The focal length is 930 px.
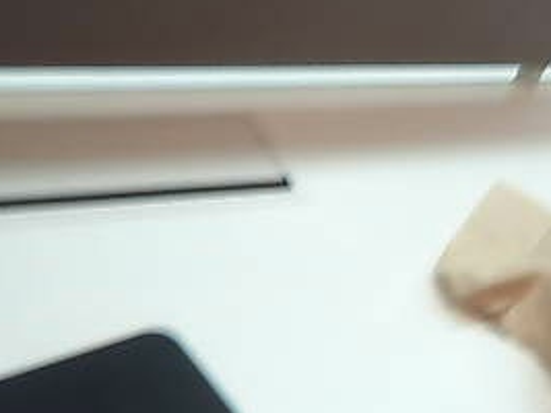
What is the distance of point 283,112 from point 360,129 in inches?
2.44

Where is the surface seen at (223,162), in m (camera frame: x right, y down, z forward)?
(-0.036, -0.031, 0.656)

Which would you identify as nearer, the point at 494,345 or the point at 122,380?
the point at 122,380

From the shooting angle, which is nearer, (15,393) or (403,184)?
(15,393)

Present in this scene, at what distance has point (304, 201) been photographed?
639 mm

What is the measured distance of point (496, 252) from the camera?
0.62 meters

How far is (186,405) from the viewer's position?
0.46 meters

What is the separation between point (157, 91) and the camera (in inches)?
28.23

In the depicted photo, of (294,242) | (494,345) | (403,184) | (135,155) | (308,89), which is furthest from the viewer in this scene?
(308,89)

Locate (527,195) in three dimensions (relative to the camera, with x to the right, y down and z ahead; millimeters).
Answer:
(188, -8, 693)

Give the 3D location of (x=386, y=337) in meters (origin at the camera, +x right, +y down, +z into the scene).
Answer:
(0.065, 0.076, 0.544)

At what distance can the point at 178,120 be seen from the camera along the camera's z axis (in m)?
0.69

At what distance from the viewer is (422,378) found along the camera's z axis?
1.715ft

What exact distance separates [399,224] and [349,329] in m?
0.12

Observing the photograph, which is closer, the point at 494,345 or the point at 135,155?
the point at 494,345

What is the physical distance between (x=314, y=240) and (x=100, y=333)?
0.542ft

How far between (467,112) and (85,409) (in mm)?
474

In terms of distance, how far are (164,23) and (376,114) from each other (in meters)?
0.20

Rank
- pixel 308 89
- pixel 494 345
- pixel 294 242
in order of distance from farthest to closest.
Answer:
pixel 308 89
pixel 294 242
pixel 494 345

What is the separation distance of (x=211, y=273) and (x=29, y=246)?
0.344ft

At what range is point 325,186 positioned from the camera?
0.66 metres

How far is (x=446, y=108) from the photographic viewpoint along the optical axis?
2.626 feet

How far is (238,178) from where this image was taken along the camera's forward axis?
64.3 cm
